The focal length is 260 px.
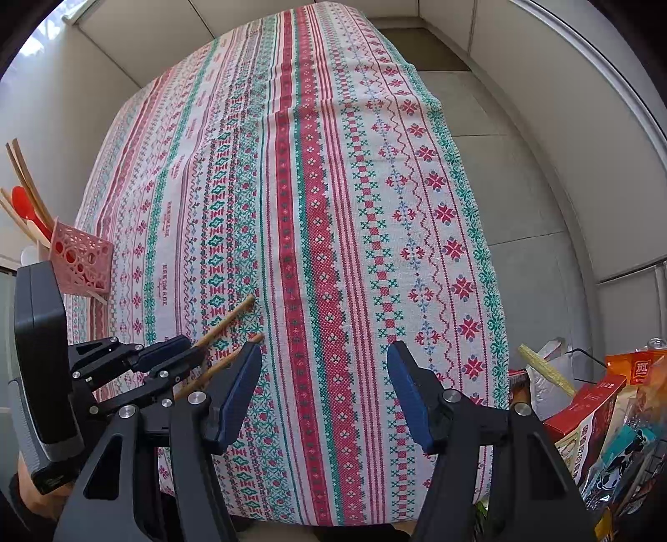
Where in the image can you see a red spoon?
[25, 209]

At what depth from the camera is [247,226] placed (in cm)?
20.9

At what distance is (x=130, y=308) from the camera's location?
8.98 inches

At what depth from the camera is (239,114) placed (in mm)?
247

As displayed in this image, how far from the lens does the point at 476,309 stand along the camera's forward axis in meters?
0.160

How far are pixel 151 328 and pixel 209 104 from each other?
11.99 inches

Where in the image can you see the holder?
(81, 259)

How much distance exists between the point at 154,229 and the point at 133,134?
28.0cm

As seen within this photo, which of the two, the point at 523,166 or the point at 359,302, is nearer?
the point at 359,302

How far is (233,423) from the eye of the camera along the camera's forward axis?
2.91 inches

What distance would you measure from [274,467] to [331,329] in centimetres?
13.1

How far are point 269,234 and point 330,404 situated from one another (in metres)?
0.141

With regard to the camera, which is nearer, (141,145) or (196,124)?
(196,124)

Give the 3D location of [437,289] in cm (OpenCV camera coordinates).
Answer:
(7.9, 0.6, 16.9)

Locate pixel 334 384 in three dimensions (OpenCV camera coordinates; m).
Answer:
(0.006, 0.074, 0.175)

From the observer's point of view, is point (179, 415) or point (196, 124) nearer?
point (179, 415)

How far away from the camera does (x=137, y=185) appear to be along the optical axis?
26.5cm

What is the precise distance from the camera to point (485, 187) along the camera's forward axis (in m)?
0.483

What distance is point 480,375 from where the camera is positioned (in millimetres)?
151
